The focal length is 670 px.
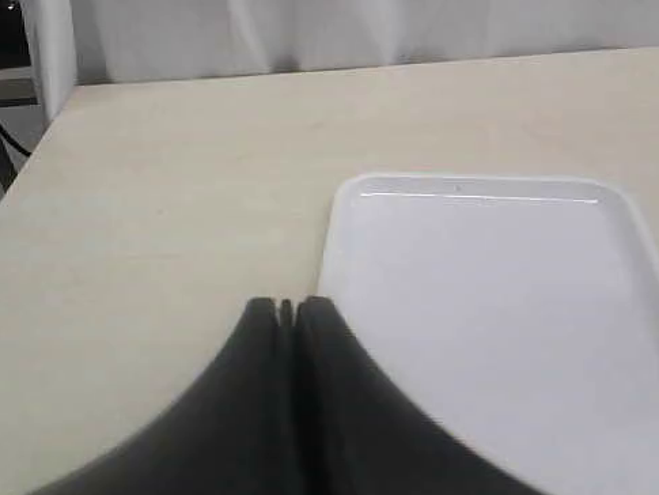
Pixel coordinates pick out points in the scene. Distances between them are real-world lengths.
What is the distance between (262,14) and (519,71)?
9.87 inches

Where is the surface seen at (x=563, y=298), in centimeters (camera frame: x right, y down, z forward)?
(13.1, 2.8, 38.8)

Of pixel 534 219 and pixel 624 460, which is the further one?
pixel 534 219

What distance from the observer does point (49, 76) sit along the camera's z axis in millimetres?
607

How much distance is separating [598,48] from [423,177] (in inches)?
12.55

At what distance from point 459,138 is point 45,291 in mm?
330

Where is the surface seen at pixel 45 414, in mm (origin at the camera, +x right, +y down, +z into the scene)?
(-143, 84, 341)

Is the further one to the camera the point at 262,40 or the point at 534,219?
the point at 262,40

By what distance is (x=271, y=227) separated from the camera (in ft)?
1.495

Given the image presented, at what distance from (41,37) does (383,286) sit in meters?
0.408

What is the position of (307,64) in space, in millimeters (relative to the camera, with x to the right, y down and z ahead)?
(-22, -183, 657)

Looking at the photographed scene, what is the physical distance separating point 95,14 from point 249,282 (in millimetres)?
366

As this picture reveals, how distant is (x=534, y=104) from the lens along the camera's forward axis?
0.583 metres

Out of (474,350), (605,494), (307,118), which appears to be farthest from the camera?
(307,118)

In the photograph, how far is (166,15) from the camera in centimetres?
62.1

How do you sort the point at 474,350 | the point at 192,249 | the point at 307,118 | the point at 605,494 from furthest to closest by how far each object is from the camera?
the point at 307,118, the point at 192,249, the point at 474,350, the point at 605,494

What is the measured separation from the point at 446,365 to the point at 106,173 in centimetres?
31.6

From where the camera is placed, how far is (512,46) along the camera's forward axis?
0.661 meters

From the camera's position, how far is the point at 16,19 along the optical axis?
736mm

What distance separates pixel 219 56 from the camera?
64.6 centimetres

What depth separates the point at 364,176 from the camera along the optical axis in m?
0.480

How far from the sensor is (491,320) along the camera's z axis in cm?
37.8

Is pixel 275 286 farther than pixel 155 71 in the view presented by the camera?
No
